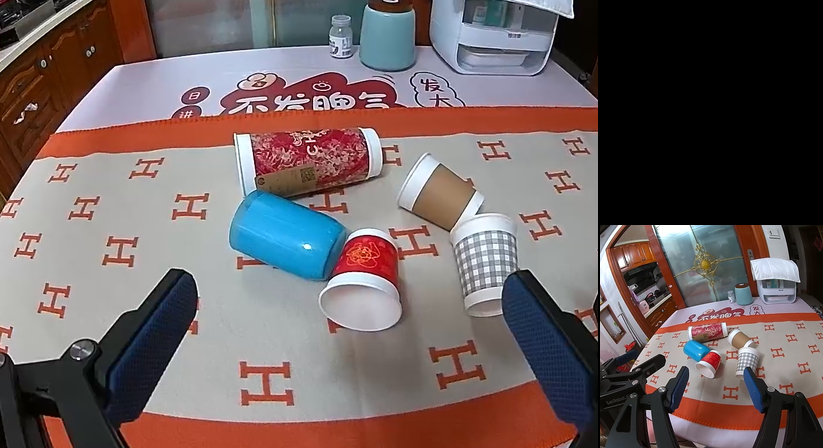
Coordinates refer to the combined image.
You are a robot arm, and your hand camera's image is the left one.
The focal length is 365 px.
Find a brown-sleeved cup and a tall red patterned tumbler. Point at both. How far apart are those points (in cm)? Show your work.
Brown-sleeved cup: pixel (441, 191), depth ≈ 38.7 cm
Tall red patterned tumbler: pixel (310, 161), depth ≈ 41.1 cm
Gap in the image plane ≈ 14.8 cm
Depth gap = 41.1 - 38.7 = 2.4 cm
Total distance = √(gap in the image plane² + depth gap²) = √(14.8² + 2.4²) = 15.0 cm
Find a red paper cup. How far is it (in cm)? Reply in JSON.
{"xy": [364, 281], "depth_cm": 29.1}
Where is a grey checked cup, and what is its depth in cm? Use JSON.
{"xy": [485, 262], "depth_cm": 31.6}
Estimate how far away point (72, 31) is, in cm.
140.2
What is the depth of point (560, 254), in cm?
38.6
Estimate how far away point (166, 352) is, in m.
0.087
